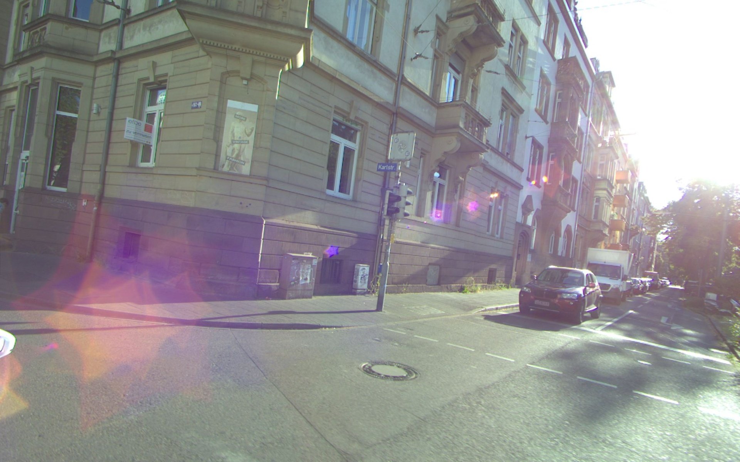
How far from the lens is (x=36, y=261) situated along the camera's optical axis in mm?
8739

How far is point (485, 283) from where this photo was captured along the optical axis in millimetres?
18022

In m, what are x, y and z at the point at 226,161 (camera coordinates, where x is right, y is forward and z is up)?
(-3.13, 8.23, 1.67)

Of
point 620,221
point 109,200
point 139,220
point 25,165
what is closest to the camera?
point 139,220

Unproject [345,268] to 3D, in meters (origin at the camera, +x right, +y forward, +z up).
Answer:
(-0.74, 10.59, -0.74)

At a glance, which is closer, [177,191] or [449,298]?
[177,191]

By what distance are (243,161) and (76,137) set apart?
623 centimetres

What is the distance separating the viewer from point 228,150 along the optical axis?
8.22 m

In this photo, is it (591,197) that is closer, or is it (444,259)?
(444,259)

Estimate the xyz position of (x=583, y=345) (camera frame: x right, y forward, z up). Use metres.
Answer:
(4.51, 8.09, -2.13)

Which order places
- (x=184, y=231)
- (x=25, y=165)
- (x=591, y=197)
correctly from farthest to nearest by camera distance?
(x=591, y=197), (x=25, y=165), (x=184, y=231)

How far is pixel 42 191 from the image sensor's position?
1060cm

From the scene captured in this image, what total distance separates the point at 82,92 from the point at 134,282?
653cm

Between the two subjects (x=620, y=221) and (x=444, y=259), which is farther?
(x=620, y=221)

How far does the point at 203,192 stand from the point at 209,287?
194 centimetres

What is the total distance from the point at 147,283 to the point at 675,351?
12.1m

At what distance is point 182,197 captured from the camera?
27.7ft

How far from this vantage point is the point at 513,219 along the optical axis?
2054 cm

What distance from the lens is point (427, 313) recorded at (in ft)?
32.0

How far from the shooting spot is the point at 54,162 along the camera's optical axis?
42.0ft

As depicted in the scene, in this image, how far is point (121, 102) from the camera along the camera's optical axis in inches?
402

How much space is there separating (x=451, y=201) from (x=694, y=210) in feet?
131

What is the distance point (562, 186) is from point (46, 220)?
26.6 metres
